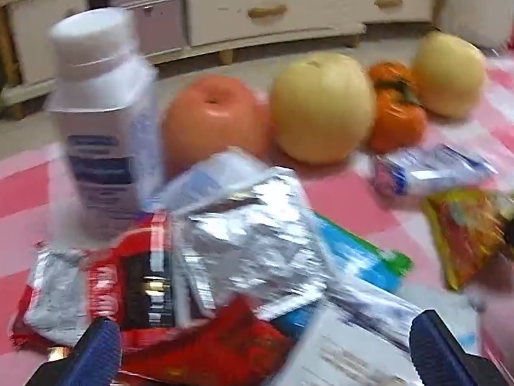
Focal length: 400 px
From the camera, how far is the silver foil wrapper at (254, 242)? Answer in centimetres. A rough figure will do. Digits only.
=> 18
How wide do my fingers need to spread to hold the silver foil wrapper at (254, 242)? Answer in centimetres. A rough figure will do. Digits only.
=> 6
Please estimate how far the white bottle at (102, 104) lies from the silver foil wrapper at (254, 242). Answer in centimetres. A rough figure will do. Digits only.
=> 10
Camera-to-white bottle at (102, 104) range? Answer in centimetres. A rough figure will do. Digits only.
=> 17
